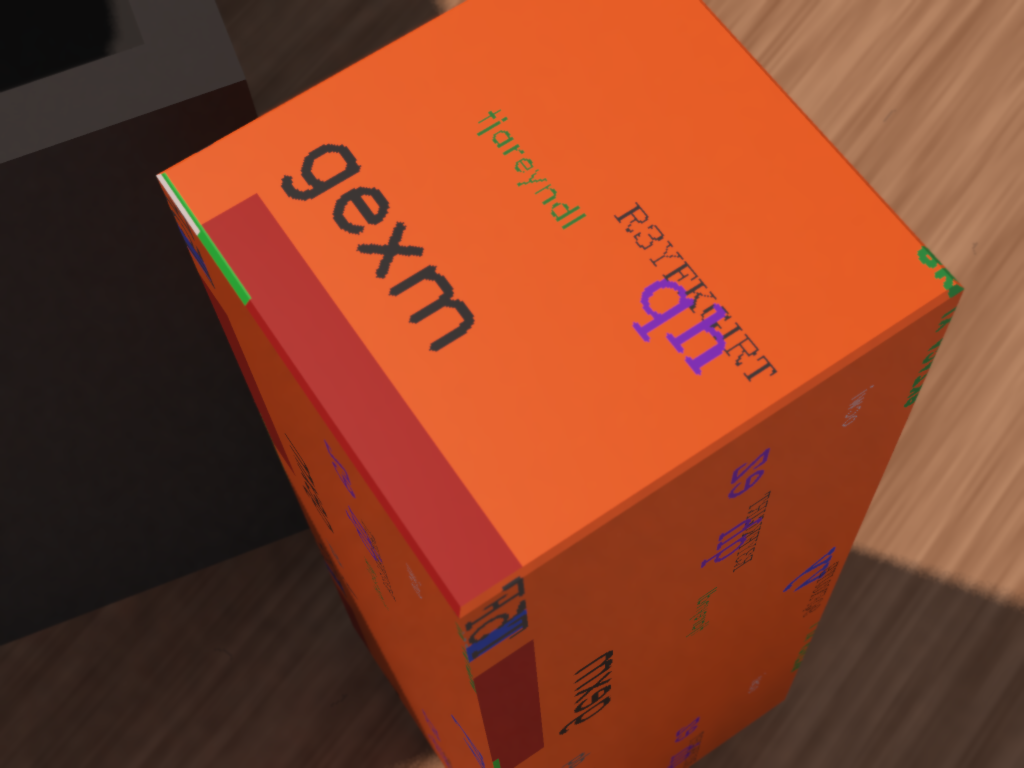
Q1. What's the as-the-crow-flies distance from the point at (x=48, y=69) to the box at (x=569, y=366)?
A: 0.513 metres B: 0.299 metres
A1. B

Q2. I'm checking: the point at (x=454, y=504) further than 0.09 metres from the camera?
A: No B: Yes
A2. B

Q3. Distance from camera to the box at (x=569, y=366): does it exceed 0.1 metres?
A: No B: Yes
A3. B

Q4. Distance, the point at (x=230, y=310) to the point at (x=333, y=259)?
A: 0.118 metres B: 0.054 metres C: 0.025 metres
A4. C

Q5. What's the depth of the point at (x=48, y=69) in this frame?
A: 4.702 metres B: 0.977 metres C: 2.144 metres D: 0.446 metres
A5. D

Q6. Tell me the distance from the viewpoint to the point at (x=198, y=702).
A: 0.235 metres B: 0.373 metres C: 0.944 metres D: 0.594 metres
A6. B

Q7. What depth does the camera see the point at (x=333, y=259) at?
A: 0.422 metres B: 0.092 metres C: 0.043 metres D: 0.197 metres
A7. D

